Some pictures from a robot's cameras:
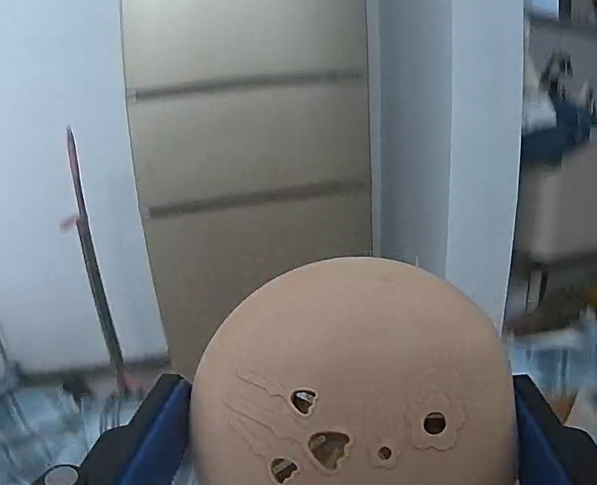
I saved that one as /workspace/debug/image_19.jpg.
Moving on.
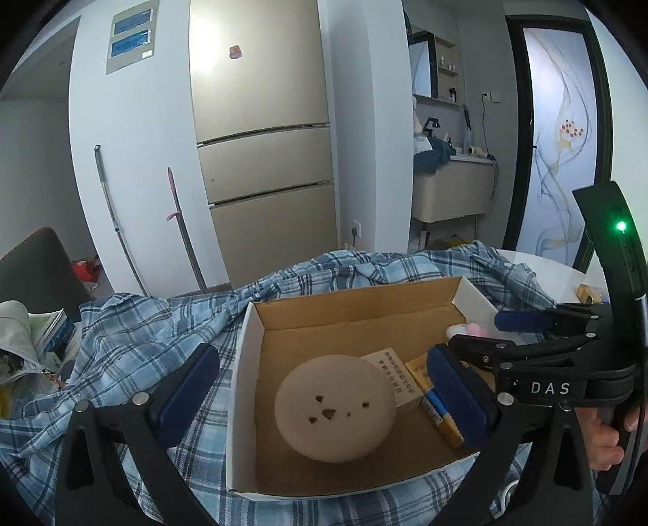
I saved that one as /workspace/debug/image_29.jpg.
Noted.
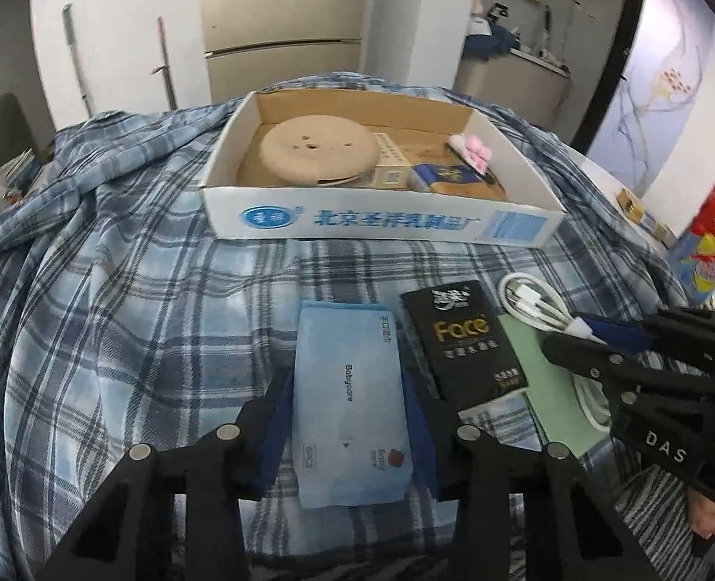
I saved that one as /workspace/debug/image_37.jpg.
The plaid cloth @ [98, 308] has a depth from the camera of 12.0cm.
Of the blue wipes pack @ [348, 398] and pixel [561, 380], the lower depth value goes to the blue wipes pack @ [348, 398].
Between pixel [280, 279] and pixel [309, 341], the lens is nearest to pixel [309, 341].
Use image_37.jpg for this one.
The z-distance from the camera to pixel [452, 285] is 15.0cm.
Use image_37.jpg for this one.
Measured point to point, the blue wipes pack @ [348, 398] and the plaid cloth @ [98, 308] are 13.7cm apart.
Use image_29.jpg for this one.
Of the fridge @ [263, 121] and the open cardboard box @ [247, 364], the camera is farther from the fridge.
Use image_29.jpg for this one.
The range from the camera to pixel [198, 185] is 122.1cm.
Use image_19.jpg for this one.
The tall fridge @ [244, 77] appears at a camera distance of 94.8cm.
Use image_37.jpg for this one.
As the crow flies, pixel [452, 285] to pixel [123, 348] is 16.8cm.
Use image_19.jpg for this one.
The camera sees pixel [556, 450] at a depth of 7.7cm.
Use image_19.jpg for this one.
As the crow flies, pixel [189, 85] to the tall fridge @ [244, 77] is 11.5cm.
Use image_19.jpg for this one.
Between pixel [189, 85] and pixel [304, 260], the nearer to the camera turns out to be pixel [189, 85].
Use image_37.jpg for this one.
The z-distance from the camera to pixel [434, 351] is 12.8cm.
